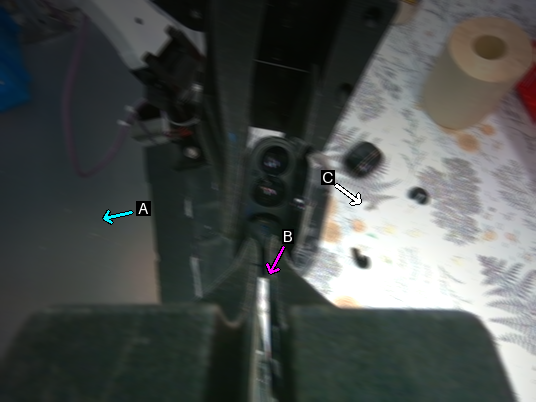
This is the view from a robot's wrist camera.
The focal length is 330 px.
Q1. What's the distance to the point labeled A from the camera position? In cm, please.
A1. 49.4

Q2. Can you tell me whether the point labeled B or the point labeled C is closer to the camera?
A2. point labeled B

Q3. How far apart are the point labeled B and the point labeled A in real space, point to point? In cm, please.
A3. 46.3

